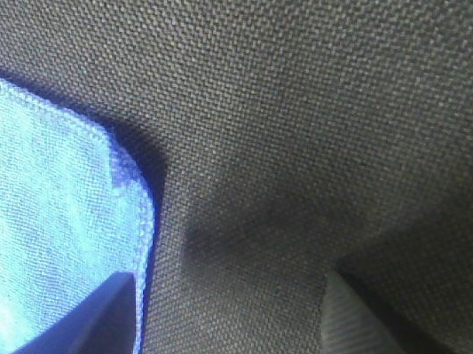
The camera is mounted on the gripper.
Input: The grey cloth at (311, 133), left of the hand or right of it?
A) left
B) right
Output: B)
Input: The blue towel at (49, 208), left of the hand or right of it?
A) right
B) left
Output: B)
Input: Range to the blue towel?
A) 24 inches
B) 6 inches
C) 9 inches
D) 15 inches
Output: B)
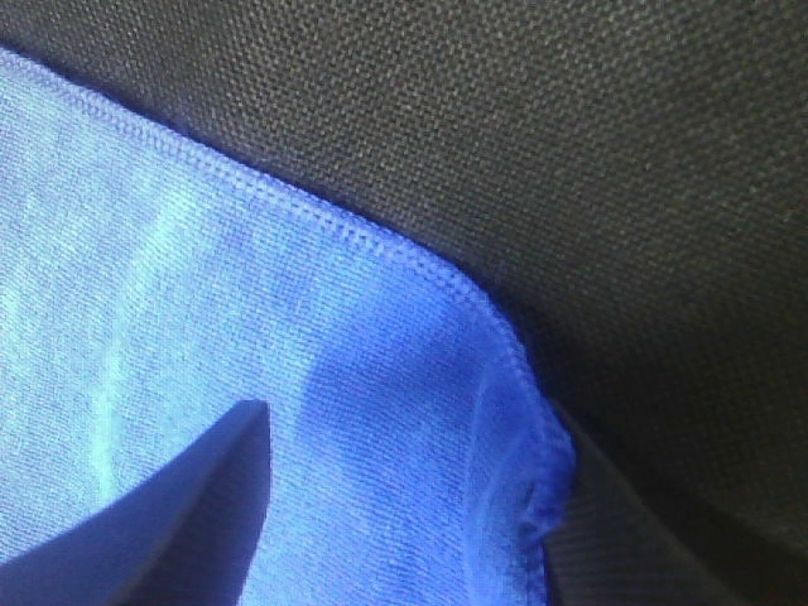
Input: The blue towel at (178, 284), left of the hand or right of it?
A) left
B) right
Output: A)
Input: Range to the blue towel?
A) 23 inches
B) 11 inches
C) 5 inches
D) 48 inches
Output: C)
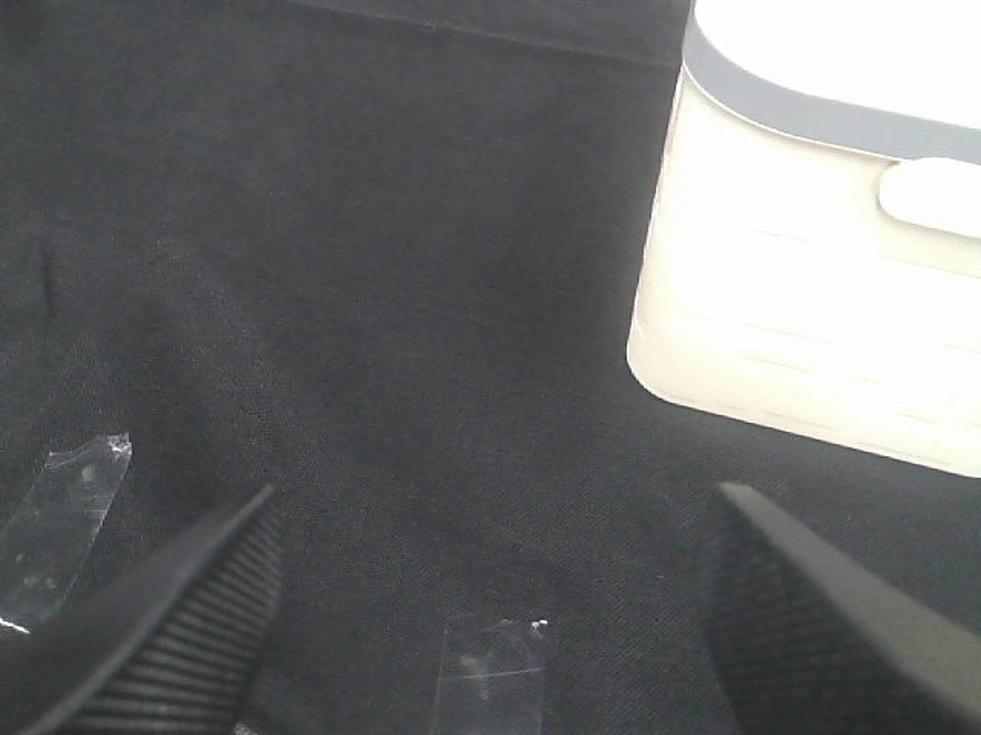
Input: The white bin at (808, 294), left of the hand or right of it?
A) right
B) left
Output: A)
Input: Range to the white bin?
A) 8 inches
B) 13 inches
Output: B)
